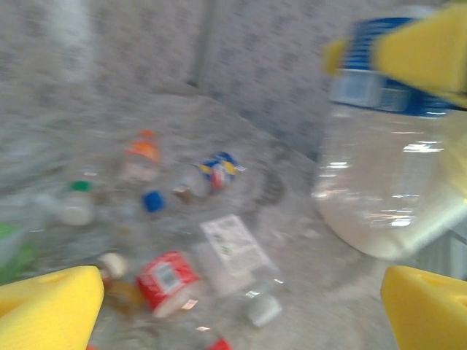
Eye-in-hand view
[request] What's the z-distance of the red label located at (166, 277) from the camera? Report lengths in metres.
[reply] Roughly 0.315 meters
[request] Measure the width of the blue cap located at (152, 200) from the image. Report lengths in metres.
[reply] Roughly 0.032 meters
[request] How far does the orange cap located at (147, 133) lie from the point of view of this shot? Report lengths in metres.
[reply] Roughly 0.541 meters
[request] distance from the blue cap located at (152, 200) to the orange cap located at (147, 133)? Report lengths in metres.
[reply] Roughly 0.179 meters
